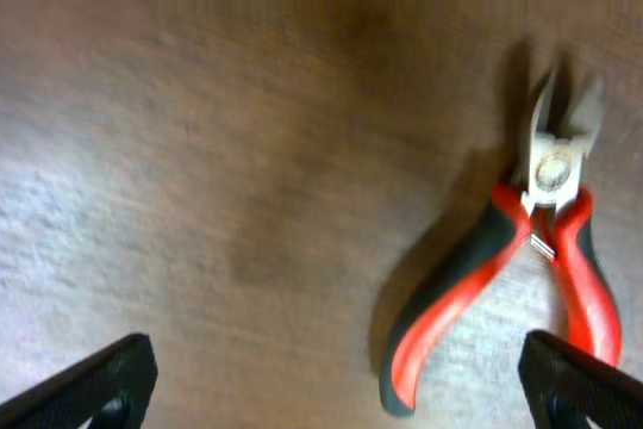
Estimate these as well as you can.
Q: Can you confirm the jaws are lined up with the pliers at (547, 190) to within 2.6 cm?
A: no
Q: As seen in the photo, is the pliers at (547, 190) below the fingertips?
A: no
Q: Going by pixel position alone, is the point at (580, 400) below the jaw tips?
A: yes
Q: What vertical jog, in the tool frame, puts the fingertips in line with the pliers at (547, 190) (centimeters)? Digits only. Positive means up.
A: 3.9
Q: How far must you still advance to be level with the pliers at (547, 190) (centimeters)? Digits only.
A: 1.0
